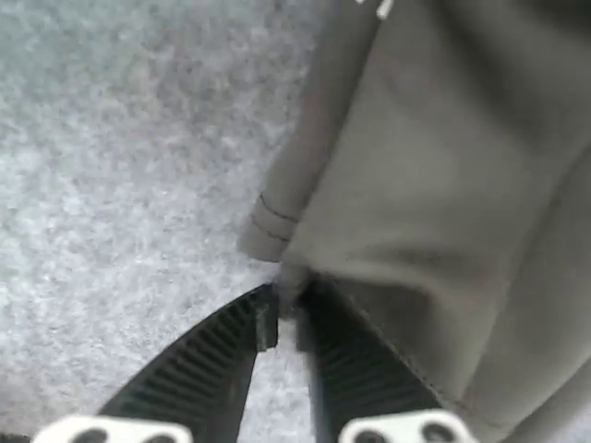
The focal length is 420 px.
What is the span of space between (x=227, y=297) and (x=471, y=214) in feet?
0.244

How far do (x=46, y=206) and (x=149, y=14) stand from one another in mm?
61

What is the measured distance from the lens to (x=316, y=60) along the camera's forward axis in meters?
0.094

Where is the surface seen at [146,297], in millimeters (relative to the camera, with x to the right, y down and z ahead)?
(-49, 24, 130)

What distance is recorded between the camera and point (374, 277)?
0.378 ft

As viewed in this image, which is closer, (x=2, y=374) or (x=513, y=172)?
(x=513, y=172)

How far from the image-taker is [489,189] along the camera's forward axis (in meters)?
0.101

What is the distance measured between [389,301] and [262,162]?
0.053 meters

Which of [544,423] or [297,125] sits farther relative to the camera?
[544,423]

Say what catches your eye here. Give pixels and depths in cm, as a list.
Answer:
- dark shirt (434, 232): 10.8 cm

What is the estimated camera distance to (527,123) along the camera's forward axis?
93mm

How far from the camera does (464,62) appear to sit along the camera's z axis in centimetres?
8.8

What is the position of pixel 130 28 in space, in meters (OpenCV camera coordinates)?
(-0.039, -0.043, 0.093)

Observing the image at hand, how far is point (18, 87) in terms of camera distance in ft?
0.328

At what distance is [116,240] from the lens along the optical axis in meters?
0.120

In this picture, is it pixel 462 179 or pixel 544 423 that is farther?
pixel 544 423

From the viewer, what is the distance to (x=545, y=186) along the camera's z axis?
10.1 cm
